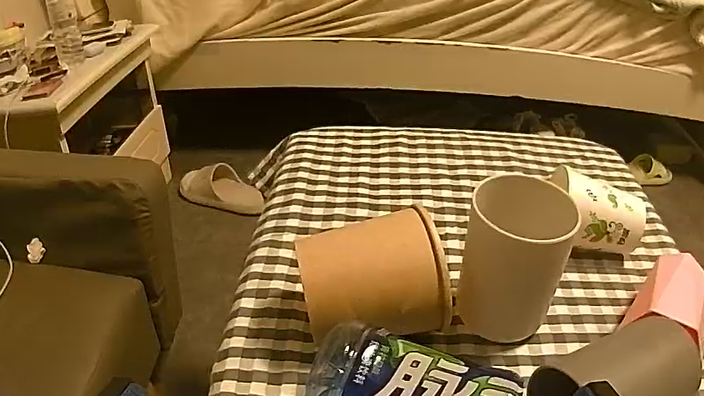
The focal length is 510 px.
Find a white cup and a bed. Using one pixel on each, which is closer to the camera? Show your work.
White cup: pixel (515, 268), depth ≈ 29.9 cm
Bed: pixel (420, 1), depth ≈ 117.5 cm
Depths: 29.9 < 117.5
Closer: white cup
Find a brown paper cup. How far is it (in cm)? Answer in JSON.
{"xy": [372, 281], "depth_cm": 30.6}
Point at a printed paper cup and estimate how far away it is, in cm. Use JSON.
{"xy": [602, 218], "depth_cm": 38.6}
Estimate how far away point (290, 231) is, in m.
0.439
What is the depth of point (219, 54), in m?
1.264
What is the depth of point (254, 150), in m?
1.504
